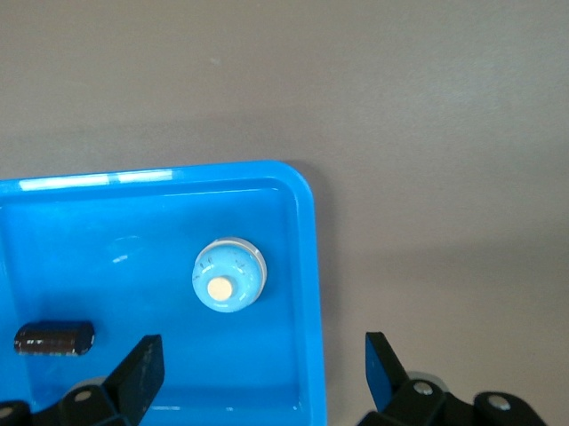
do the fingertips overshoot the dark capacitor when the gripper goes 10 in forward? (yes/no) yes
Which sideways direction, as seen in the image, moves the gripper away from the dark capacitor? right
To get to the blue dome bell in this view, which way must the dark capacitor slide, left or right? right
